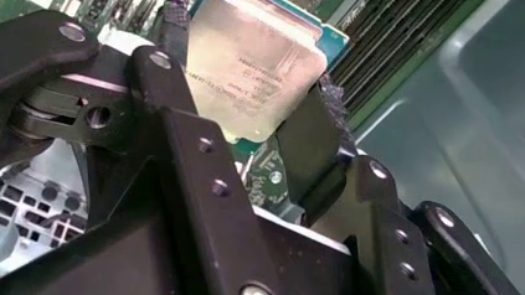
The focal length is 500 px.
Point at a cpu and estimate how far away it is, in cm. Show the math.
Location: (260, 56)
Opposite edges: (188, 25), (304, 95)
Apparent size = √((304 − 188)² + (95 − 25)²) = 135 px
True size ≈ 4.2 cm
Depth = focal length × true size ÷ apparent size = 500 × 4.2 ÷ 135 = 15.6 cm
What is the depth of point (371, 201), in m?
0.107
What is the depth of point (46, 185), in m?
0.334
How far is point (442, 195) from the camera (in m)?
0.208
